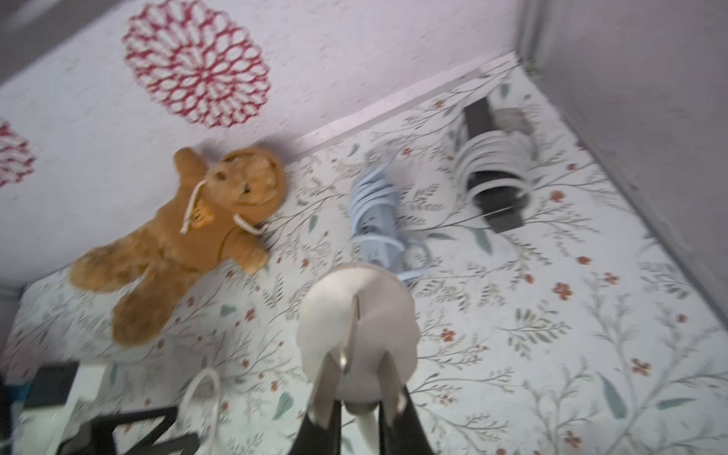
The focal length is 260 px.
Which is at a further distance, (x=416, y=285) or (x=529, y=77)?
(x=529, y=77)

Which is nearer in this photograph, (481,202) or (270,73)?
(481,202)

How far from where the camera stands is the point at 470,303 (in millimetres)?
309

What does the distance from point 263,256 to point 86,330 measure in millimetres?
411

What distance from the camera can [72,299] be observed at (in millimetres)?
542

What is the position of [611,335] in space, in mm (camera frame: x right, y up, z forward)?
(241, -98, 260)

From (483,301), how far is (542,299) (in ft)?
0.191

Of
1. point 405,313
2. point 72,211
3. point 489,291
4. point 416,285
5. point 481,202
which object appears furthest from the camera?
point 72,211

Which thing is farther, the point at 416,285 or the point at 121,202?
the point at 121,202

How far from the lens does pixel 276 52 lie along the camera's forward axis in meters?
0.368

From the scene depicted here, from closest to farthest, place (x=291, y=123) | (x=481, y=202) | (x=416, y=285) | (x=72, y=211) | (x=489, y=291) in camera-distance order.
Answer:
(x=481, y=202), (x=489, y=291), (x=416, y=285), (x=291, y=123), (x=72, y=211)

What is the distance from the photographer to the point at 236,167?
0.384m

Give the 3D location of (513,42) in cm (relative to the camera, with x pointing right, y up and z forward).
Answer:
(24.2, 27.9, 42.8)

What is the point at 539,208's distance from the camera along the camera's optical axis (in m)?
0.322

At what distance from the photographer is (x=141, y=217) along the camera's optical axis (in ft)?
1.837

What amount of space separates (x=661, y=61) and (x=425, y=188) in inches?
10.22

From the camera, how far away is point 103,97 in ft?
1.225

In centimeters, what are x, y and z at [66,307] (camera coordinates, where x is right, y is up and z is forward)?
(-61.9, -15.5, 53.9)

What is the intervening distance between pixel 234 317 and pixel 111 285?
0.175 m

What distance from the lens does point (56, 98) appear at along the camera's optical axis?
35.7 centimetres

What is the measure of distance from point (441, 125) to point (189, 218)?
403 mm

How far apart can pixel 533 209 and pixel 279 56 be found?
39.1 cm

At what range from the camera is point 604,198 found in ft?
0.995
